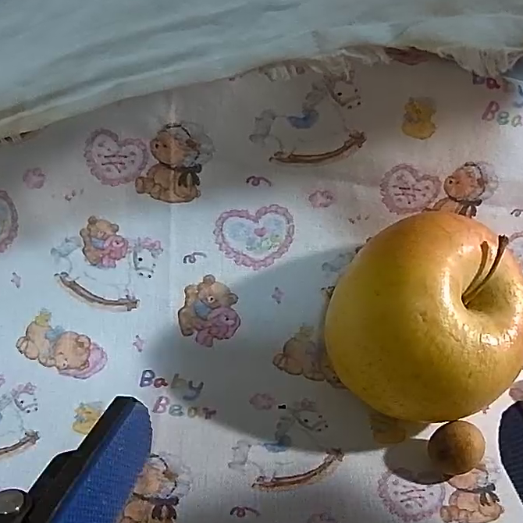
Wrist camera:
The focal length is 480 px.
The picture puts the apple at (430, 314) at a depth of 0.168 m.
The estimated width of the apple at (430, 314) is 0.081 m.
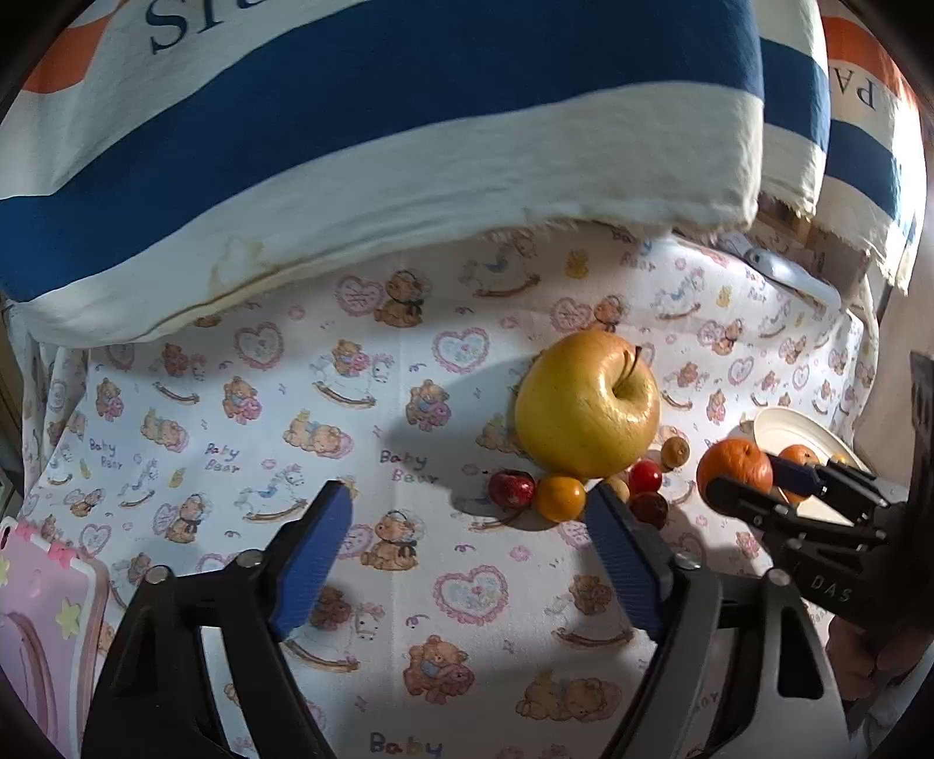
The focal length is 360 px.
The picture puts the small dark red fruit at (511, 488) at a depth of 0.188 m.
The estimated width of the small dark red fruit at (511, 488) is 0.026 m.
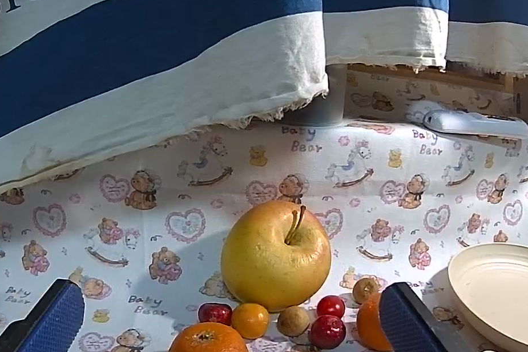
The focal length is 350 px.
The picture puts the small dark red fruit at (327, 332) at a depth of 0.228 m.
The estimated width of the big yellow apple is 0.083 m.
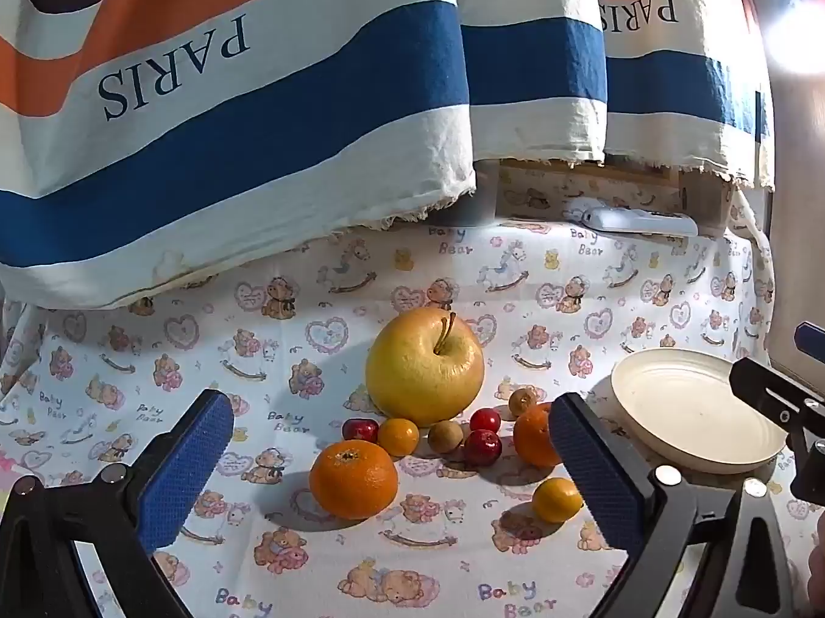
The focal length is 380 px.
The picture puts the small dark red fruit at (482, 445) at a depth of 0.228 m.
